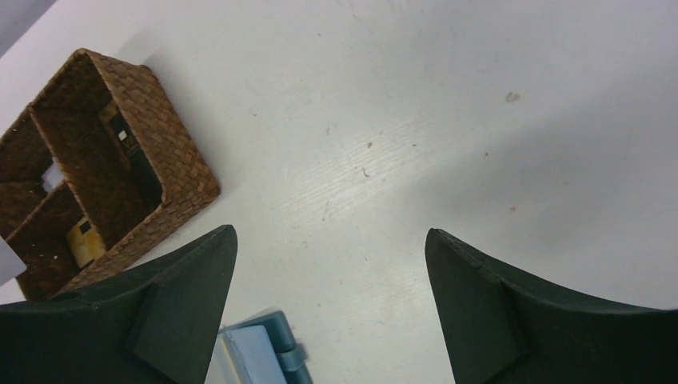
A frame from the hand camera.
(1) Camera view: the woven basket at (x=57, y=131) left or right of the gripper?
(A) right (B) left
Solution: B
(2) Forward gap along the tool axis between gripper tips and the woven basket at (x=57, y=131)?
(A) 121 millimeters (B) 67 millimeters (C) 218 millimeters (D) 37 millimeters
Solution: C
